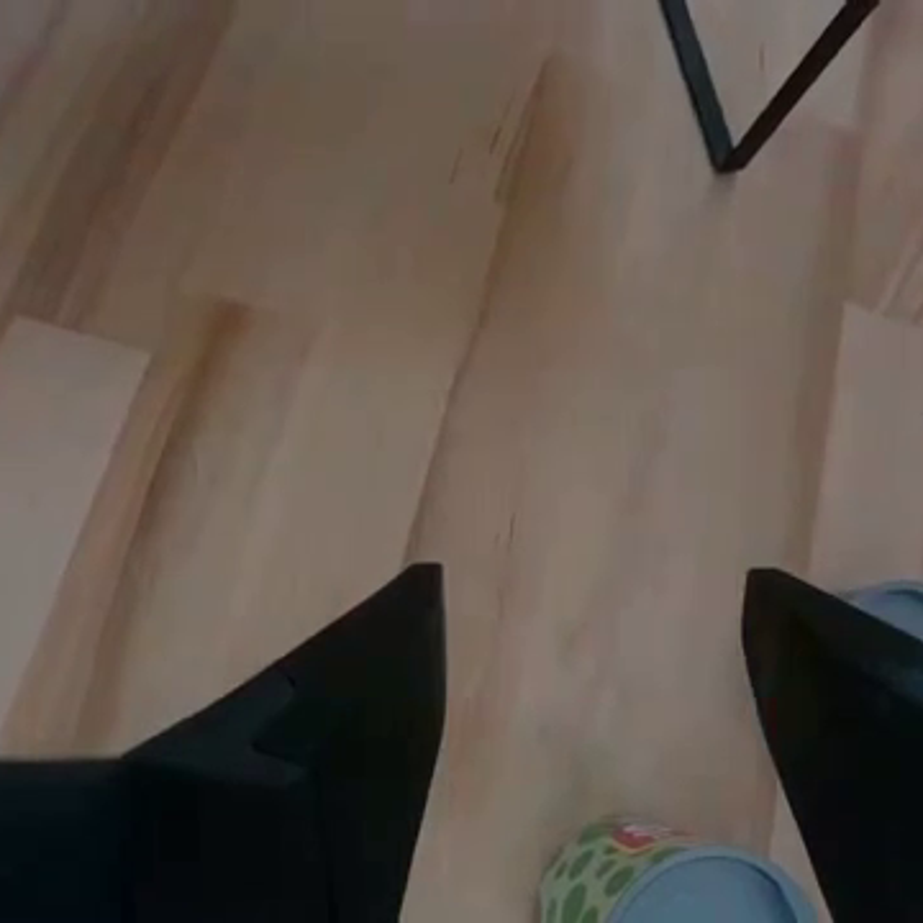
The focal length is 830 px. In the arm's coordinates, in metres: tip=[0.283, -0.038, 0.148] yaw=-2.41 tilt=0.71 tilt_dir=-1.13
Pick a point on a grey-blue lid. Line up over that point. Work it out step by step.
Grey-blue lid: at (711, 883)
Going straight down, the gripper lands at: (448, 689)
Offset right in the picture: about 0.061 m
Offset up in the picture: about -0.050 m
Picture right, in the arm's axes = (cos(yaw), sin(yaw)) = (cos(-2.41), sin(-2.41)) = (-0.744, -0.668)
Picture up, in the arm's axes = (-sin(yaw), cos(yaw)) = (0.668, -0.744)
Move = offset right * picture right + offset up * picture up = 0.061 * (-0.744, -0.668) + (-0.050) * (0.668, -0.744) = (-0.079, -0.004) m
Goal = tip + move = (0.283, -0.038) + (-0.079, -0.004) = (0.204, -0.042) m
Length of the move = sqrt((-0.079)^2 + (-0.004)^2) = 0.079 m
Lined up before the move (within 0.02 m)? 0.079 >= 0.02, so no
